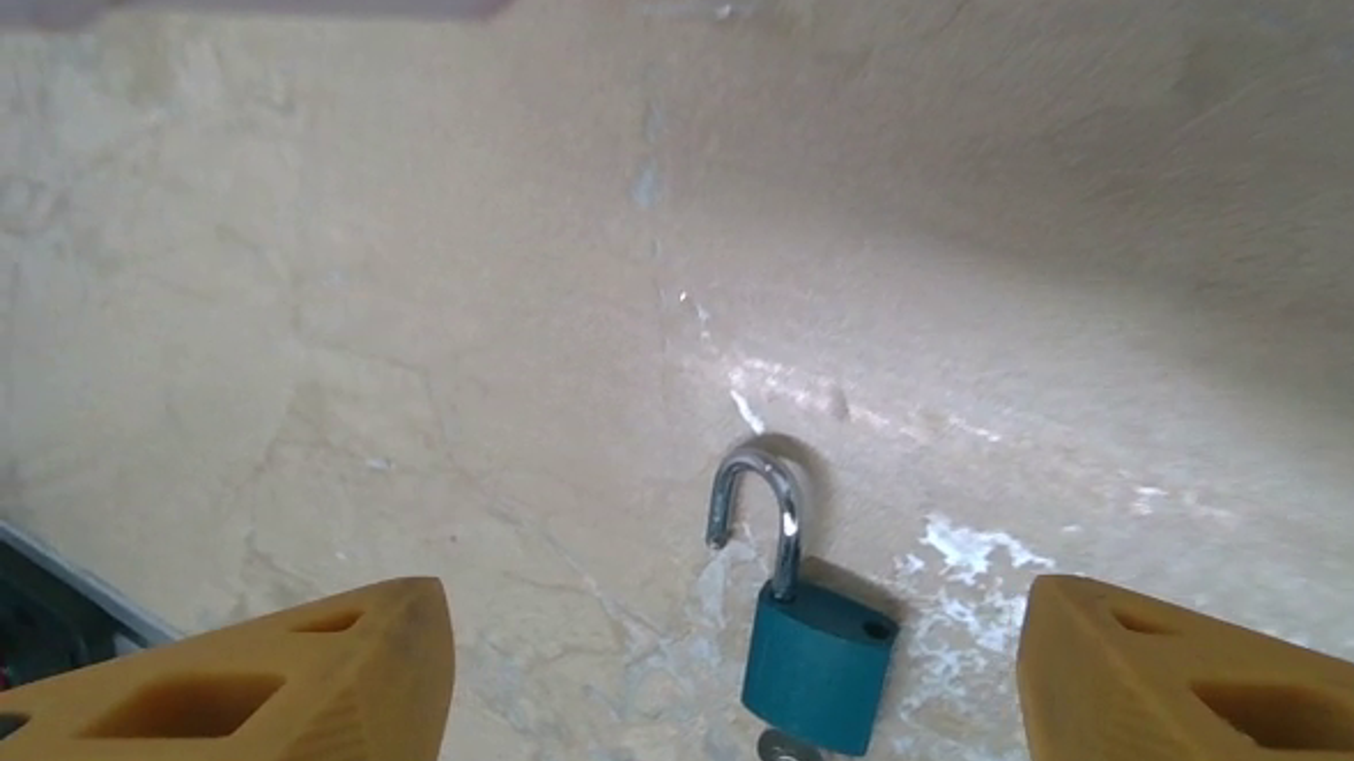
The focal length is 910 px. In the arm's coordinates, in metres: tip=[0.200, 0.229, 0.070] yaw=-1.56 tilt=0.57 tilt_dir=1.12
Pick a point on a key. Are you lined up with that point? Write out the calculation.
Key: at (803, 759)
Going straight down, the gripper lands at: (927, 430)
Gap right in the picture ≈ -0.020 m
Gap up in the picture ≈ -0.069 m
Picture right, in the arm's axes = (cos(yaw), sin(yaw)) = (cos(-1.56), sin(-1.56)) = (0.011, -1.000)
Picture up, in the arm's axes = (-sin(yaw), cos(yaw)) = (1.000, 0.011)
Move = gap right × picture right + gap up × picture up = -0.020 × (0.011, -1.000) + (-0.069) × (1.000, 0.011) = (-0.069, 0.019) m
New position = tip + move = (0.200, 0.229) + (-0.069, 0.019) = (0.131, 0.248) m
Distance to move = √((-0.069)² + 0.019²) = 0.072 m
Lined up (within 0.02 m)? 0.072 ≥ 0.02, so no
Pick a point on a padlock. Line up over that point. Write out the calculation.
Padlock: at (817, 665)
Going straight down, the gripper lands at: (927, 430)
Gap right in the picture ≈ -0.014 m
Gap up in the picture ≈ -0.043 m
Picture right, in the arm's axes = (cos(yaw), sin(yaw)) = (cos(-1.56), sin(-1.56)) = (0.011, -1.000)
Picture up, in the arm's axes = (-sin(yaw), cos(yaw)) = (1.000, 0.011)
Move = gap right × picture right + gap up × picture up = -0.014 × (0.011, -1.000) + (-0.043) × (1.000, 0.011) = (-0.043, 0.014) m
New position = tip + move = (0.200, 0.229) + (-0.043, 0.014) = (0.157, 0.243) m
Distance to move = √((-0.043)² + 0.014²) = 0.045 m
Lined up before moving (within 0.02 m)? 0.045 ≥ 0.02, so no
